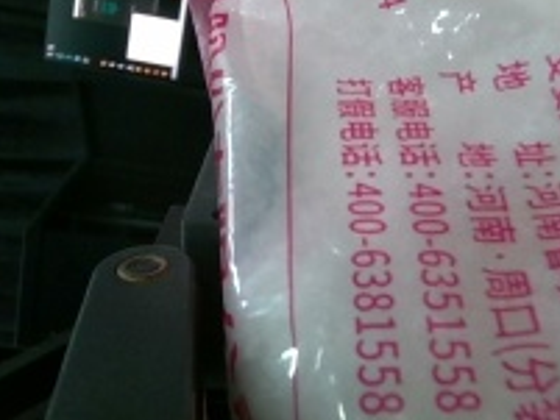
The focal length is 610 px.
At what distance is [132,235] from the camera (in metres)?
2.090

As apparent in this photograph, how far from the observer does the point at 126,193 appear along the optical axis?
7.692 ft

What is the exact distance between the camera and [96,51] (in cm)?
194.6

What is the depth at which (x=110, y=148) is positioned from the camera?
230.3 centimetres

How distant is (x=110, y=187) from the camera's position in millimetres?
2334

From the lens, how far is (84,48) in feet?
6.378

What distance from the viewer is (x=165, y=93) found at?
2.198 metres

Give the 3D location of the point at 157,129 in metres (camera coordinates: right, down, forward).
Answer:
(-0.450, -0.301, 2.254)

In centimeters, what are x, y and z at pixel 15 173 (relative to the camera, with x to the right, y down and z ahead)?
(-110.8, -15.5, 259.8)

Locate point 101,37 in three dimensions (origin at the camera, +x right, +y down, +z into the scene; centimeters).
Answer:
(-56.5, -55.1, 192.9)

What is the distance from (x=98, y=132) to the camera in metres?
2.286

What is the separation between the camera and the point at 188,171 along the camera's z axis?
2295 mm
